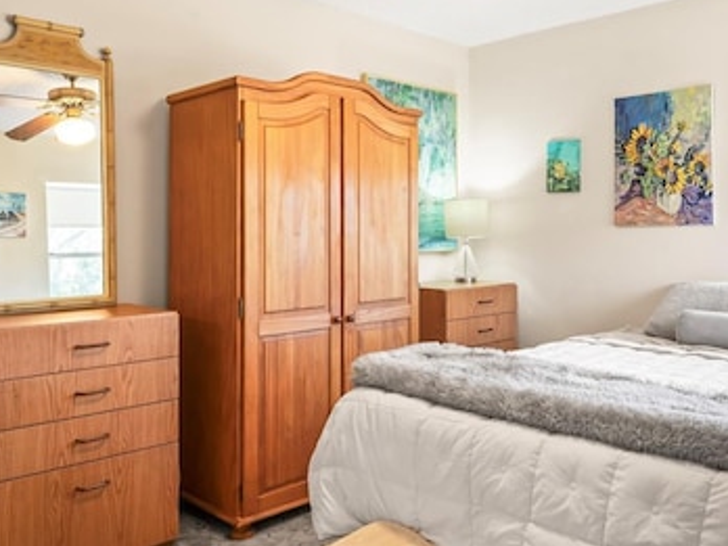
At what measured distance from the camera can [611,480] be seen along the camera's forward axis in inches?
58.6

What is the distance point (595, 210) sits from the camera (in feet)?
12.7

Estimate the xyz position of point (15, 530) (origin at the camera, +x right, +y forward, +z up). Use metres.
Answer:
(-1.13, 2.54, -0.84)

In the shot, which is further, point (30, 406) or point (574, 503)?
point (30, 406)

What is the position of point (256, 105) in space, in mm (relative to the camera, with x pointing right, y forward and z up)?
(-440, 2915, 708)

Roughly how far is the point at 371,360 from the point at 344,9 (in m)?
2.39

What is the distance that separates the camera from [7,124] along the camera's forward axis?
2912 millimetres

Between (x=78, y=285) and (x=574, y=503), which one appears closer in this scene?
(x=574, y=503)

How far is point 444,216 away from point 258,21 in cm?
160

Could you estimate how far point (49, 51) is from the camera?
9.80 ft

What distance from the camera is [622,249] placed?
3724mm

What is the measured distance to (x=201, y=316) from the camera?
3.13 meters

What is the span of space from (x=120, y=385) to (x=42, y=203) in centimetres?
85

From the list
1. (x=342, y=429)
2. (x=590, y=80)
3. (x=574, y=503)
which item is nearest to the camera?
(x=574, y=503)

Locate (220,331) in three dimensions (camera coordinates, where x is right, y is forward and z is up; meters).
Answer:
(-0.58, 3.02, -0.24)

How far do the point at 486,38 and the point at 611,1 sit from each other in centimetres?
101

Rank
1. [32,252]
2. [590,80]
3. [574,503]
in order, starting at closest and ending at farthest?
[574,503] → [32,252] → [590,80]

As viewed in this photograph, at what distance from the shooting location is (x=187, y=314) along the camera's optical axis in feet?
10.6

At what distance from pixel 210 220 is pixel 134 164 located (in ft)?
1.67

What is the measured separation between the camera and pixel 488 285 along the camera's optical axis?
409 centimetres

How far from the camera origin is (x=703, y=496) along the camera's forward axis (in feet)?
4.37

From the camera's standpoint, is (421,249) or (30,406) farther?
(421,249)

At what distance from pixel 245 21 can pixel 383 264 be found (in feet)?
4.70
